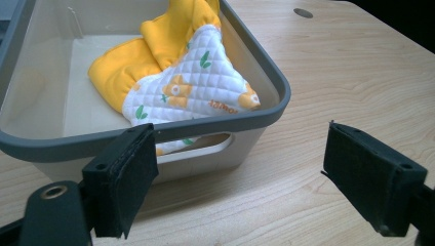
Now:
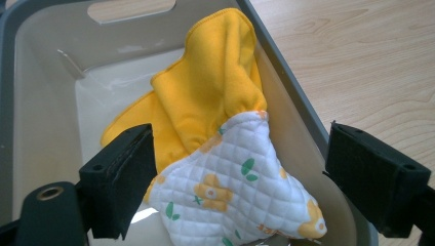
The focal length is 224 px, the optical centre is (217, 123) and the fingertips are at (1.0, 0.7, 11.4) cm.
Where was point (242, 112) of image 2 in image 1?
[203, 25]
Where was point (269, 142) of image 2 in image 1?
[220, 43]
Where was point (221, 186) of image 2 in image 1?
[184, 82]
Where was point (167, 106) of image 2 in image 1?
[150, 41]
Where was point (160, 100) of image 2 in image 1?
[145, 39]
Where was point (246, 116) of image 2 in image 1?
[206, 27]
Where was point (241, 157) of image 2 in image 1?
[200, 54]
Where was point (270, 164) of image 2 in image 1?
[219, 51]
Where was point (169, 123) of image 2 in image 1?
[150, 54]
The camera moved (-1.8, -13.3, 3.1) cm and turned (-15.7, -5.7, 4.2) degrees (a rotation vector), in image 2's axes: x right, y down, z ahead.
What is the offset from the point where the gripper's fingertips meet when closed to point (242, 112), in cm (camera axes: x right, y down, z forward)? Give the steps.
Match in image 1: (203, 25)
Lens distortion: small
Corrected for the turn = (203, 25) rotated by (15.7, 5.7, -4.2) degrees = (214, -59)
Disparity in y = -59 − 112 = -171 px
Pixels from centre = -59 − 123 = -182 px
Depth = (focal length × move down − pixels from centre × move ahead) ÷ disparity = (224 × (-13.3) − (-182) × 3.1) ÷ (-171) = (-2979.2 − (-564.2)) ÷ (-171) = -2415 ÷ (-171) = 14.1 cm
Right of the camera = (x − centre x) × depth ÷ focal length = (242 − 217) × 14.1 ÷ 224 = 1.6 cm
Down from the camera = (y − centre y) × depth ÷ focal length = (112 − 123) × 14.1 ÷ 224 = -0.7 cm
From the fingertips = (right, down, depth) − fingertips = (1.6, -0.7, 14.1) − (1.0, 0.7, 11.4) = (0.6, -1.4, 2.7) cm
Would closing now pinch that exact spot? no
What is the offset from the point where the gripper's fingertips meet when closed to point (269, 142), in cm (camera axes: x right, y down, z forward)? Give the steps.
Match in image 1: (220, 43)
Lens distortion: small
Corrected for the turn = (220, 43) rotated by (15.7, 5.7, -4.2) degrees = (235, -38)
Disparity in y = -38 − 142 = -180 px
Pixels from centre = -38 − 123 = -161 px
Depth = (focal length × move down − pixels from centre × move ahead) ÷ disparity = (224 × (-13.3) − (-161) × 3.1) ÷ (-180) = (-2979.2 − (-499.1)) ÷ (-180) = -2480.1 ÷ (-180) = 13.8 cm
Right of the camera = (x − centre x) × depth ÷ focal length = (269 − 217) × 13.8 ÷ 224 = 3.2 cm
Down from the camera = (y − centre y) × depth ÷ focal length = (142 − 123) × 13.8 ÷ 224 = 1.2 cm
From the fingertips = (right, down, depth) − fingertips = (3.2, 1.2, 13.8) − (1.0, 0.7, 11.4) = (2.2, 0.5, 2.4) cm
Would closing now pinch that exact spot? no
